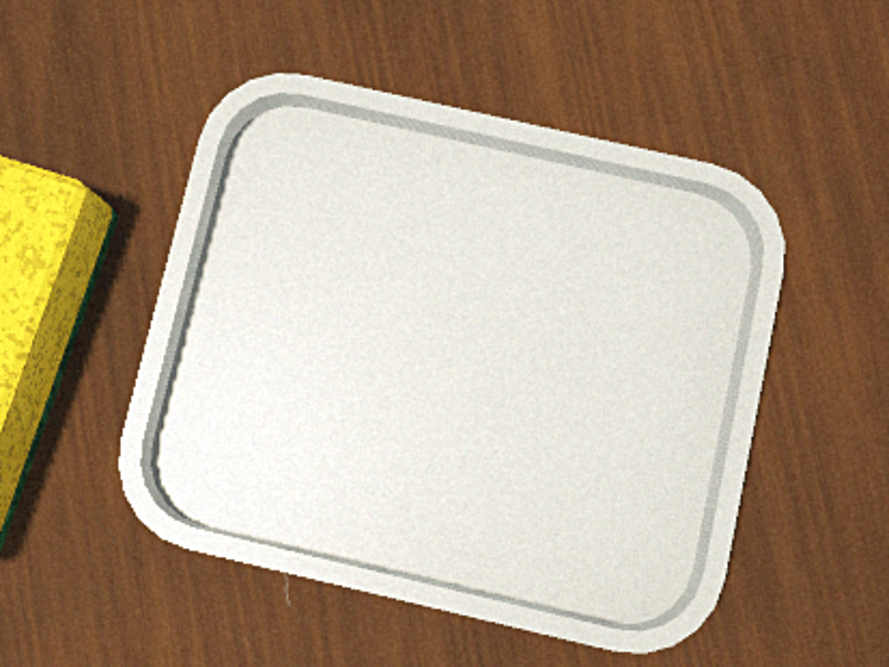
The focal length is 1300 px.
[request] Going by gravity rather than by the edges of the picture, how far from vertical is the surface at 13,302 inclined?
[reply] roughly 90 deg
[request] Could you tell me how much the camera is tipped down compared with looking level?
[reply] roughly 84 deg
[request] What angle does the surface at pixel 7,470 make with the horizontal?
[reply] roughly 90 deg
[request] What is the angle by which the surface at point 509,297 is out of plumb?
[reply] roughly 90 deg
